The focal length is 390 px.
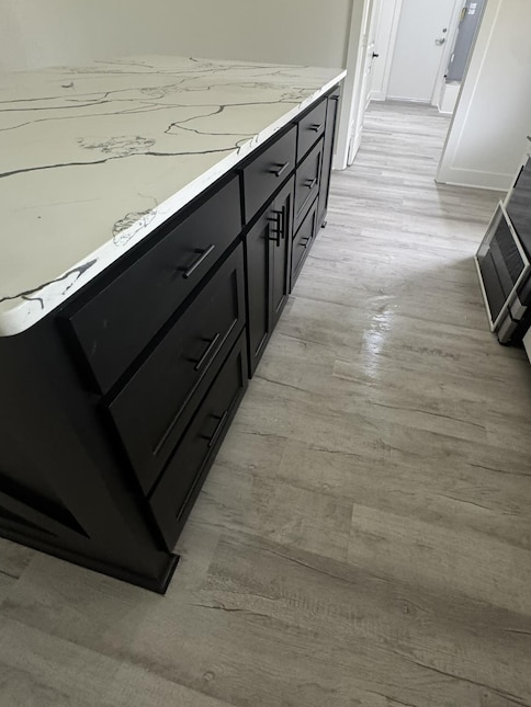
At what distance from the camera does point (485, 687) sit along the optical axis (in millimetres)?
944

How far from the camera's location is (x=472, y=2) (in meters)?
4.65

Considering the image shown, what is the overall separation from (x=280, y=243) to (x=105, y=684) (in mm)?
1297

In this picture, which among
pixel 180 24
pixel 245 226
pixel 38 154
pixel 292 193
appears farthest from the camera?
pixel 180 24

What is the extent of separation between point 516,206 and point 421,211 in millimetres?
1077

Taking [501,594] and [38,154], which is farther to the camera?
[501,594]

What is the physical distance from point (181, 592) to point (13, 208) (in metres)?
0.99

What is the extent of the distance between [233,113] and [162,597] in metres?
1.29

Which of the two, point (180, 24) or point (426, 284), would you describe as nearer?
point (426, 284)

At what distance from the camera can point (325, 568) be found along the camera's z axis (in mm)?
1123

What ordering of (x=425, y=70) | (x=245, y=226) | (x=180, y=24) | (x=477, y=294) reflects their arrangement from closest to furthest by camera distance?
(x=245, y=226) → (x=477, y=294) → (x=180, y=24) → (x=425, y=70)

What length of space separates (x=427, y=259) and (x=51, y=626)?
7.56ft

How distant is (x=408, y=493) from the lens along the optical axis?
4.15 ft

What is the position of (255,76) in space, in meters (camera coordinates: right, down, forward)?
(-0.04, -1.16, 1.52)

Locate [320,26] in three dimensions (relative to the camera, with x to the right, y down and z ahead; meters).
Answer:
(0.40, -2.37, 2.57)

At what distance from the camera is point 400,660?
38.7 inches

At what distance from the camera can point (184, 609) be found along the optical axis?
3.50ft

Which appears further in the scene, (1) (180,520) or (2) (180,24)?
(2) (180,24)

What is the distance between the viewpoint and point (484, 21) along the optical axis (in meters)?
2.34

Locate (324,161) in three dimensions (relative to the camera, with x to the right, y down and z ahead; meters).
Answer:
(0.32, -1.05, 2.00)

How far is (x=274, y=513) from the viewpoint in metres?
1.23

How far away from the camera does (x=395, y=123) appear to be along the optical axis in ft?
15.5

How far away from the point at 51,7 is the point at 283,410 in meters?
3.99
